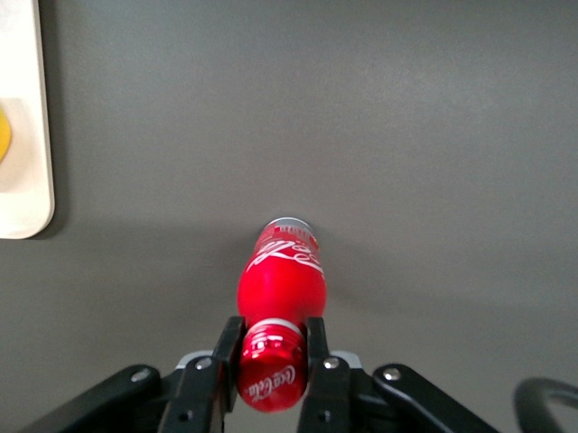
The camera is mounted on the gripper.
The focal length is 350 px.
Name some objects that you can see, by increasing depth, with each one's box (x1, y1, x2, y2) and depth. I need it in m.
1. yellow object: [0, 107, 11, 161], 0.283 m
2. white cutting board: [0, 0, 54, 239], 0.299 m

